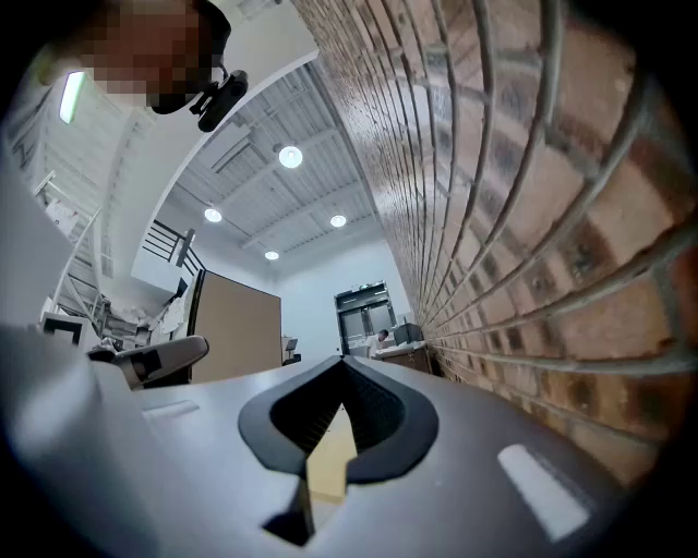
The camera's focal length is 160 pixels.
**Question:** Estimate the distance between the camera and pixel column 431, row 293. No need to be exact. Spell it out.
**Answer:** Three feet

**Question:** Give me the depth of pixel column 329, row 218. No need to be exact. Spell it out.
**Answer:** Twenty-one feet

**Question:** Depth comparison between pixel column 406, row 209 and pixel column 315, row 149: which is farther?
**Answer:** Pixel column 315, row 149

**Question:** Can you tell me which is farther away, pixel column 478, row 366 or pixel column 264, row 165?
**Answer:** Pixel column 264, row 165

**Question:** how far is it pixel column 237, row 306 to pixel column 431, row 293
No need to be exact. Spell it out.
**Answer:** Five feet

